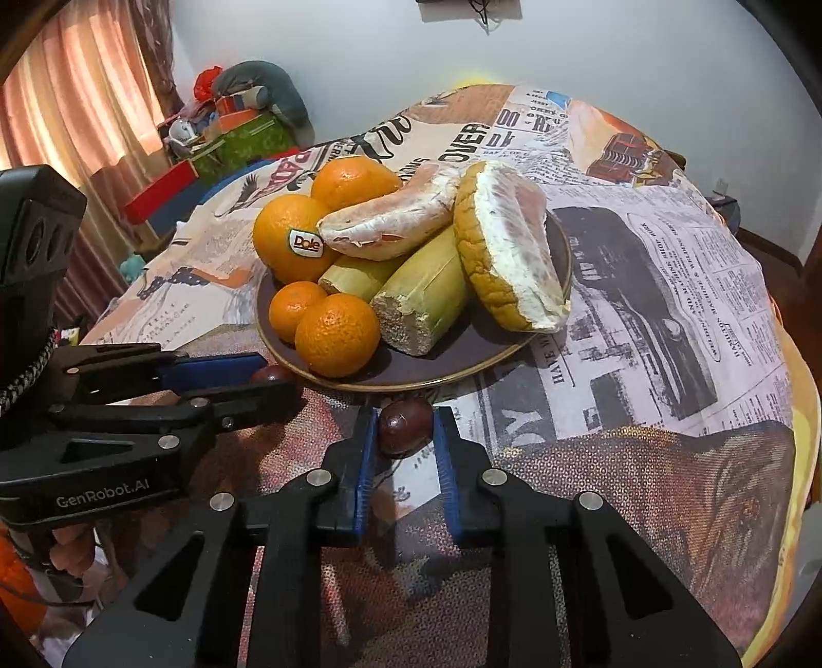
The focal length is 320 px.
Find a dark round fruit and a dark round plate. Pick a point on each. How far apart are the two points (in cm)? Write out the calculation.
Dark round fruit: at (406, 421), depth ≈ 11.9 cm
Dark round plate: at (475, 344), depth ≈ 13.8 cm
Gap in the image plane ≈ 4.2 cm
Depth gap = 13.8 − 11.9 = 1.9 cm
Total distance = √(gap in the image plane² + depth gap²) = √(4.2² + 1.9²) = 4.6 cm
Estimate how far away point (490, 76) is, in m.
0.95
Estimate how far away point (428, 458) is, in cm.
11.8
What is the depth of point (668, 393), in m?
0.11
